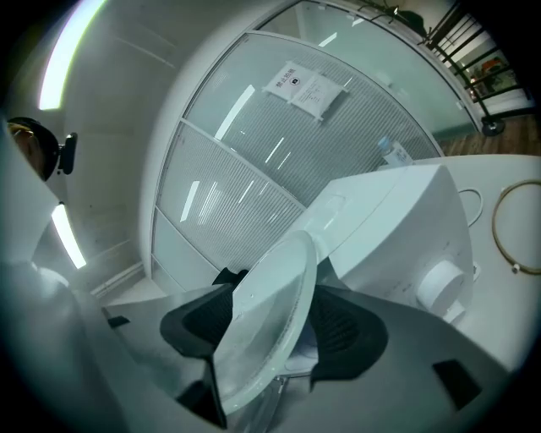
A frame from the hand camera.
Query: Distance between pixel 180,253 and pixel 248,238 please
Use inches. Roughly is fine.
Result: 41
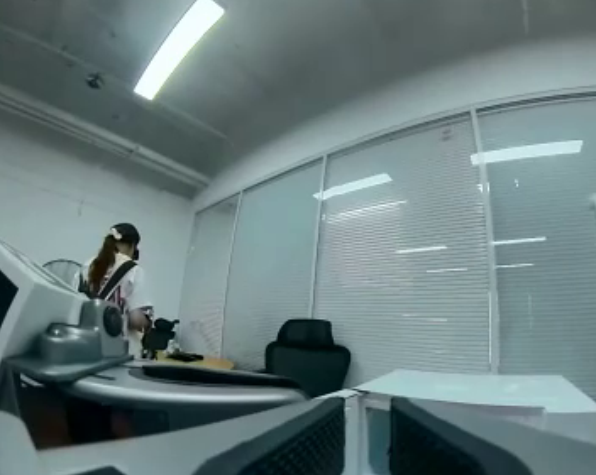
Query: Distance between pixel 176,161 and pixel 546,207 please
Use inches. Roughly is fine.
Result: 131
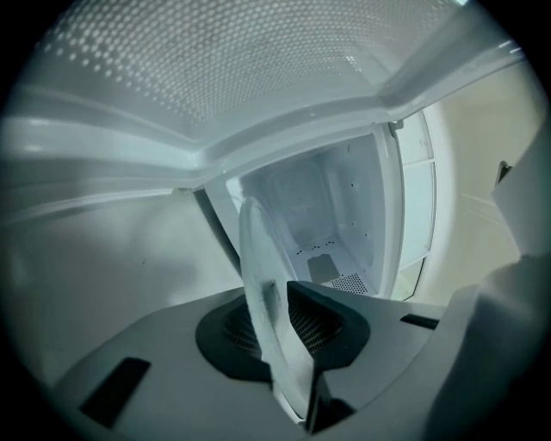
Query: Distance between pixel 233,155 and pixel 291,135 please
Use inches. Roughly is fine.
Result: 2
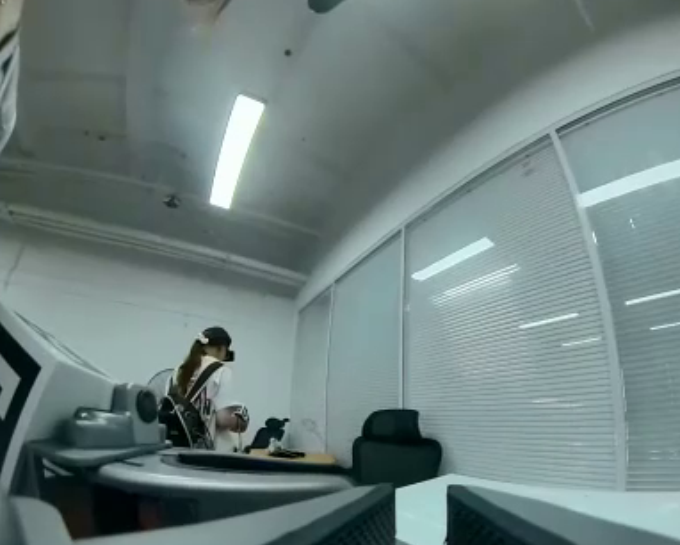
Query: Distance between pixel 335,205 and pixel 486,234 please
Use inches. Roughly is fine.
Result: 91
